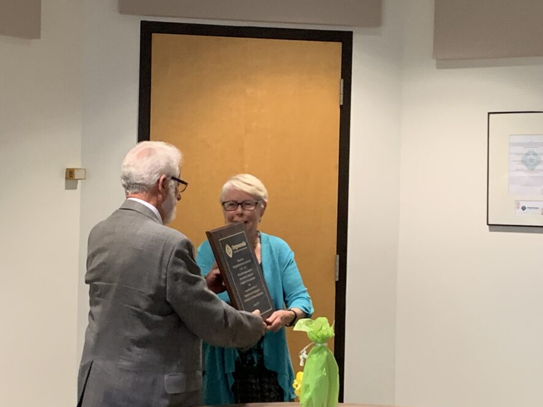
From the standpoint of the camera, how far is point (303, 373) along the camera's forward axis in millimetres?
2227

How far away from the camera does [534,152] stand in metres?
3.72

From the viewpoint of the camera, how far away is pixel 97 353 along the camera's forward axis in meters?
2.28

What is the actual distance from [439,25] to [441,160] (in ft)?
2.32

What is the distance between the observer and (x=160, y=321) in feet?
7.36

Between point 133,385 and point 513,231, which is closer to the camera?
point 133,385

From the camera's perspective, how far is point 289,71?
392 centimetres

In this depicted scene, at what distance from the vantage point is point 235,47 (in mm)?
3881

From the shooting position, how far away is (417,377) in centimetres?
398

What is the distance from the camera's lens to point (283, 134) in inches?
154

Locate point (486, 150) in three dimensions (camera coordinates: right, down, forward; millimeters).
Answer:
(1104, -273, 3847)

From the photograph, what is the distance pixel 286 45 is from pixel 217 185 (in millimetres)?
818

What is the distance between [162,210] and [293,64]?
1746 millimetres

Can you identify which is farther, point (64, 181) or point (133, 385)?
point (64, 181)

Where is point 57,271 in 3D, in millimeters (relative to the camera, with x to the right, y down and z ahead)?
(-1070, 340, 3738)

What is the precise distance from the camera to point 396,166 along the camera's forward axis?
13.2 ft

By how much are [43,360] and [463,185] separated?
7.57 ft

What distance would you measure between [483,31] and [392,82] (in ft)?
1.73

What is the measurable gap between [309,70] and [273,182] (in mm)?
619

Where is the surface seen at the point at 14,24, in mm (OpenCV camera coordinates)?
(-1219, -847, 3542)
